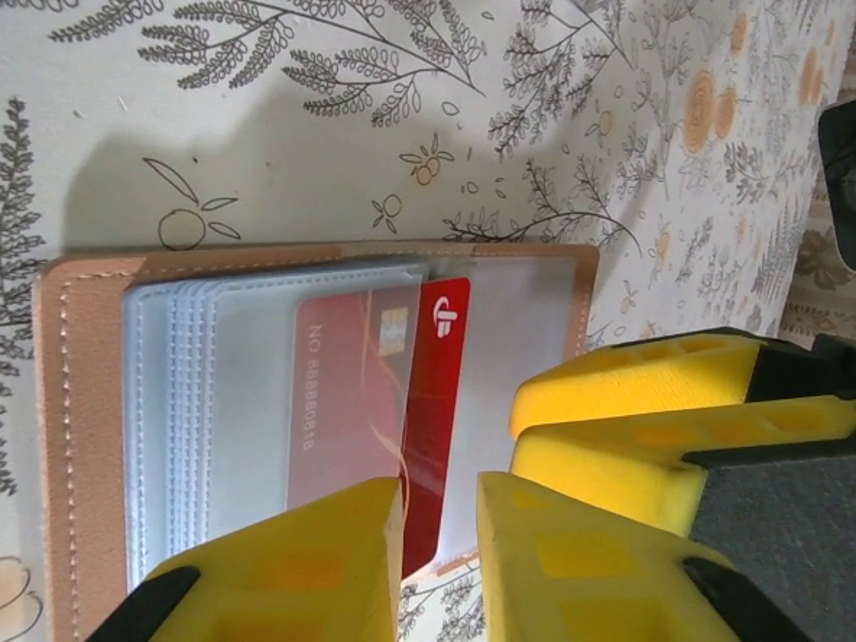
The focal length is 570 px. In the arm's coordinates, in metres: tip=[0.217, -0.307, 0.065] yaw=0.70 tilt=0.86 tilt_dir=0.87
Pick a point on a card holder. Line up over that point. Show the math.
Card holder: at (64, 427)
Spot straight below the gripper: (303, 424)
Error right in the picture ≈ -0.039 m
Error up in the picture ≈ 0.014 m
Picture right, in the arm's axes = (cos(yaw), sin(yaw)) = (cos(0.70), sin(0.70)) = (0.765, 0.644)
Picture up, in the arm's axes = (-sin(yaw), cos(yaw)) = (-0.644, 0.765)
Move = error right × picture right + error up × picture up = -0.039 × (0.765, 0.644) + 0.014 × (-0.644, 0.765) = (-0.039, -0.014) m
New position = tip + move = (0.217, -0.307) + (-0.039, -0.014) = (0.178, -0.321) m
Length of the move = √((-0.039)² + (-0.014)²) = 0.041 m
Lined up before the move (within 0.02 m)? 0.041 ≥ 0.02, so no
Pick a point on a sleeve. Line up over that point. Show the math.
Sleeve: at (239, 398)
Spot straight below the gripper: (303, 424)
Error right in the picture ≈ -0.013 m
Error up in the picture ≈ 0.011 m
Picture right, in the arm's axes = (cos(yaw), sin(yaw)) = (cos(0.70), sin(0.70)) = (0.765, 0.644)
Picture up, in the arm's axes = (-sin(yaw), cos(yaw)) = (-0.644, 0.765)
Move = error right × picture right + error up × picture up = -0.013 × (0.765, 0.644) + 0.011 × (-0.644, 0.765) = (-0.017, 0.000) m
New position = tip + move = (0.217, -0.307) + (-0.017, 0.000) = (0.200, -0.307) m
Length of the move = √((-0.017)² + 0.000²) = 0.017 m
Lined up before the move (within 0.02 m)? 0.017 < 0.02, so yes
